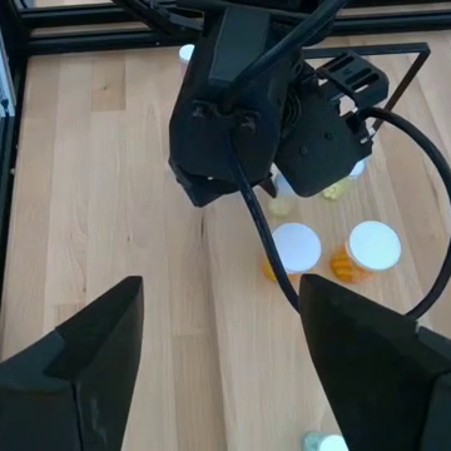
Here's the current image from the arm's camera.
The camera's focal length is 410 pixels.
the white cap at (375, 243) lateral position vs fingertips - Right by 15.6 cm
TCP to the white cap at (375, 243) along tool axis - 23.1 cm
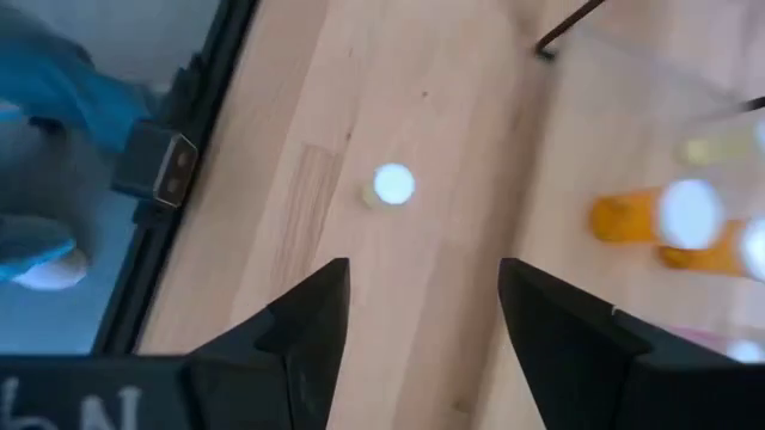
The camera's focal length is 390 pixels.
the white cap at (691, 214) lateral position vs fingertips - Right by 18.9 cm
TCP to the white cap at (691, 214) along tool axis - 13.5 cm
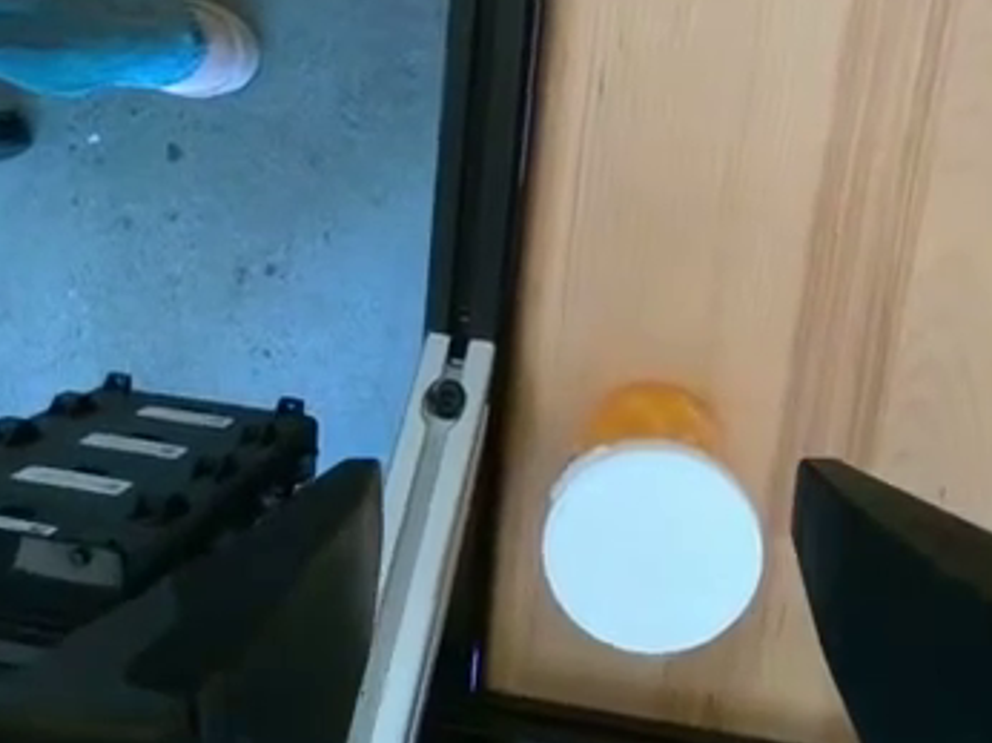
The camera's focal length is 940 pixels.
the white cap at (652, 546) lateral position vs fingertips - Right by 1.6 cm
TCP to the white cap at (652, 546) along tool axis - 6.5 cm
